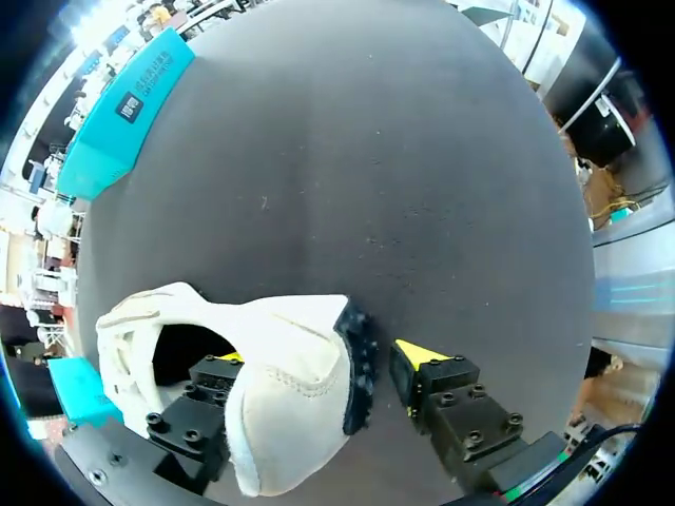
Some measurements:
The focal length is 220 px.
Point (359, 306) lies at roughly 15.5 cm from the camera.
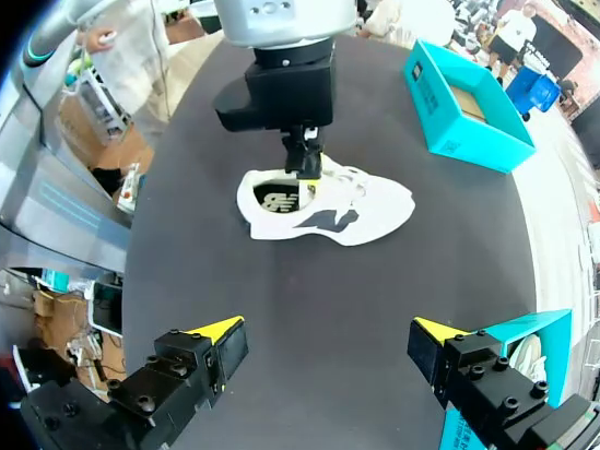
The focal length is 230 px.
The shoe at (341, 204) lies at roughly 31.9 cm from the camera.
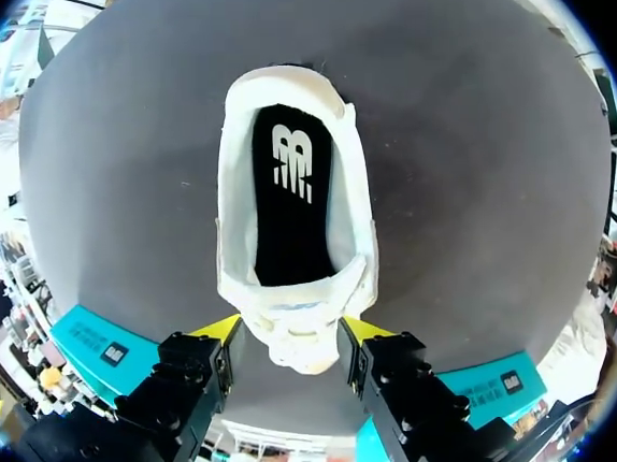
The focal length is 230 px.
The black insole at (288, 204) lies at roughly 17.3 cm from the camera.
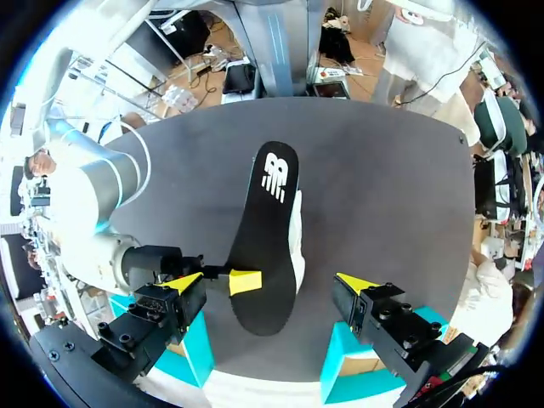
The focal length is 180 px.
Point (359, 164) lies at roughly 41.7 cm from the camera.
